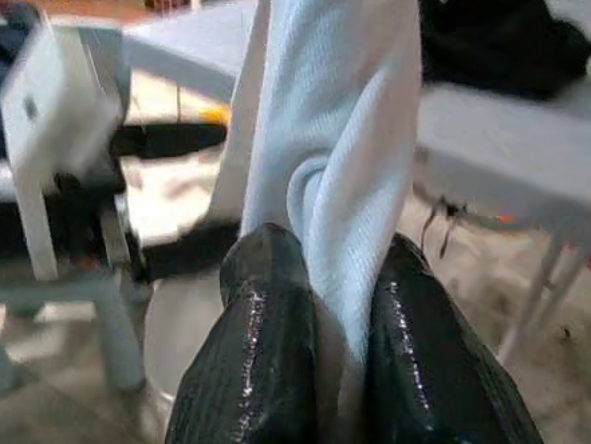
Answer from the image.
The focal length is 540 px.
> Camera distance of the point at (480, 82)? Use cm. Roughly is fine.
59
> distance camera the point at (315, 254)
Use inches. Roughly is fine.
3
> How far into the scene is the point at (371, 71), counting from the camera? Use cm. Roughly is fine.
9
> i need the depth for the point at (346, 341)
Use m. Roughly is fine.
0.07
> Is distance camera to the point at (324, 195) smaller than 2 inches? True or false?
false
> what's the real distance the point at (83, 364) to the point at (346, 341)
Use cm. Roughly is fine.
115
